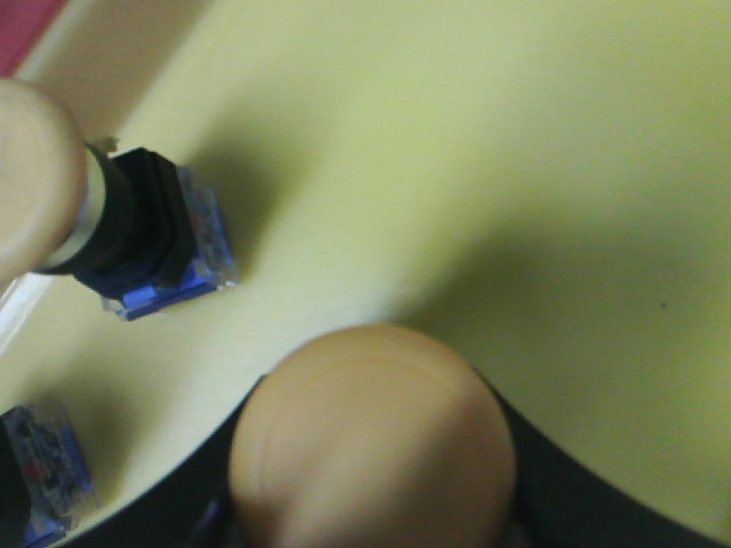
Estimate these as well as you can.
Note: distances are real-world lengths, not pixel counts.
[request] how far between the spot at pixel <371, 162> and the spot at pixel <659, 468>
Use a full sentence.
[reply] In the real scene, the spot at pixel <371, 162> and the spot at pixel <659, 468> are separated by 11.4 cm, point to point.
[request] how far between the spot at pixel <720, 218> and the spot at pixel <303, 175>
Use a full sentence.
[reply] In the real scene, the spot at pixel <720, 218> and the spot at pixel <303, 175> are separated by 11.8 cm, point to point.
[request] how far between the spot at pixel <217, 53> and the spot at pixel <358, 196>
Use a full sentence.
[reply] In the real scene, the spot at pixel <217, 53> and the spot at pixel <358, 196> are separated by 6.9 cm, point to point.
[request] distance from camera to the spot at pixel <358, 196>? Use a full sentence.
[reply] Along the camera's viewing axis, the spot at pixel <358, 196> is 17.2 cm out.
